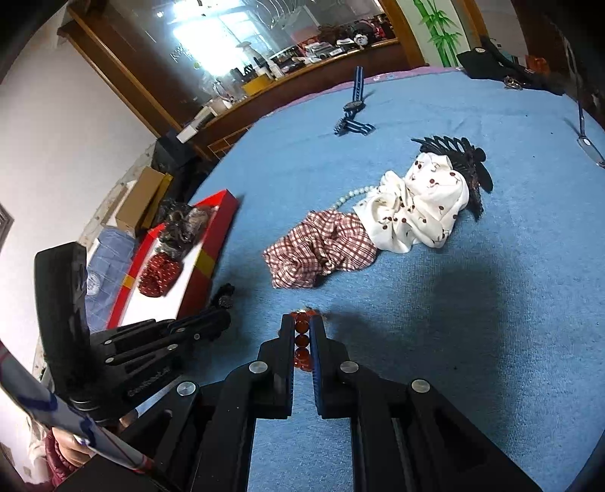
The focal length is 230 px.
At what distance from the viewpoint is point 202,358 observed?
0.21 metres

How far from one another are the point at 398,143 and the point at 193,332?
29.7 cm

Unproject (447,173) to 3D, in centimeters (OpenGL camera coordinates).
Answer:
(9.2, 5.4, -11.4)

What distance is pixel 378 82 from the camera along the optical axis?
0.41 meters

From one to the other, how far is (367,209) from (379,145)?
16.0 cm

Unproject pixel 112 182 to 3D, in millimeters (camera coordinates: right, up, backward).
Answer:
(-1294, 547, -1159)

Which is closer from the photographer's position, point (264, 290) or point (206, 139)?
point (264, 290)

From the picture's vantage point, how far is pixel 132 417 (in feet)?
0.37

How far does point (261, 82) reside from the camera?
26.04 inches

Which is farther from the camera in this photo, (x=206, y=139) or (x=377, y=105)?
(x=206, y=139)

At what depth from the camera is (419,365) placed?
115 millimetres

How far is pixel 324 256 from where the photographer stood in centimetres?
16.6

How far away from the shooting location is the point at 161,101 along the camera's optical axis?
3.046 feet

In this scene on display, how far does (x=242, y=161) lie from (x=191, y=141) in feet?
3.22

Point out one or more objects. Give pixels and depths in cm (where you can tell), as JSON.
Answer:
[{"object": "red bead bracelet", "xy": [302, 340]}, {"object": "black hair comb", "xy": [465, 154], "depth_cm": 13.8}]

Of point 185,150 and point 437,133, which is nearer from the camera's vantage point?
point 437,133

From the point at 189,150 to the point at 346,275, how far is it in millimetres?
1416

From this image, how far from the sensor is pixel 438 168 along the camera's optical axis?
0.12m
